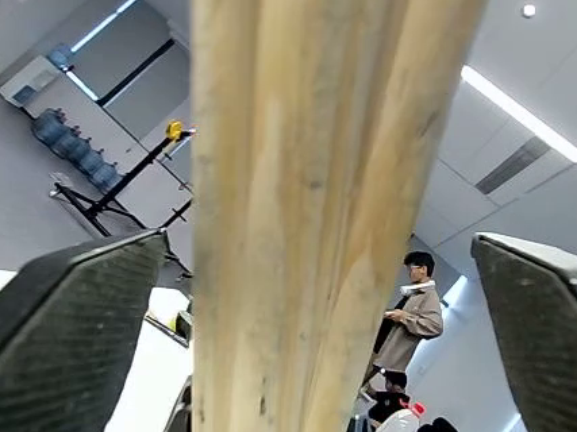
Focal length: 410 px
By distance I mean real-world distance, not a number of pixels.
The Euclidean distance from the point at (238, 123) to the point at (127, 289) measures 4.4 centimeters.
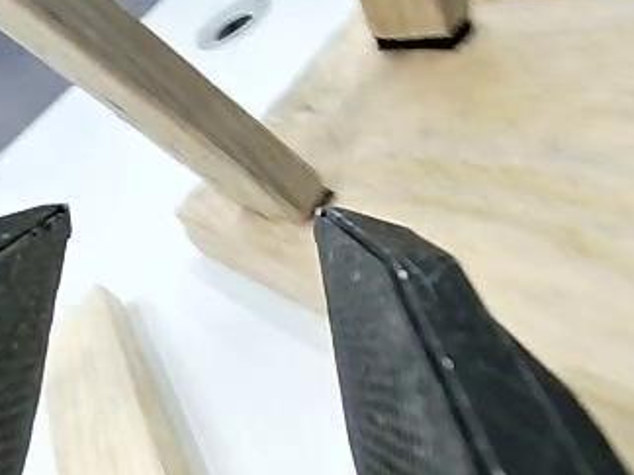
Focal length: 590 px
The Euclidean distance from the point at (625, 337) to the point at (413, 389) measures 8.8 centimeters.
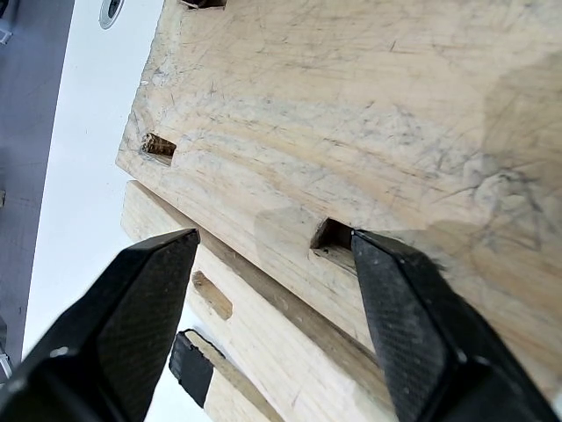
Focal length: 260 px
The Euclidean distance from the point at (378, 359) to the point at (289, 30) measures 13.7 centimeters.
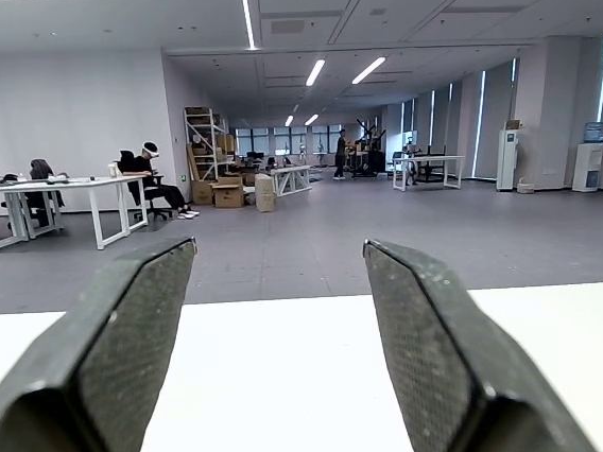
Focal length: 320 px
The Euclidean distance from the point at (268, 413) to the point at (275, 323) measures 13.9 centimeters.
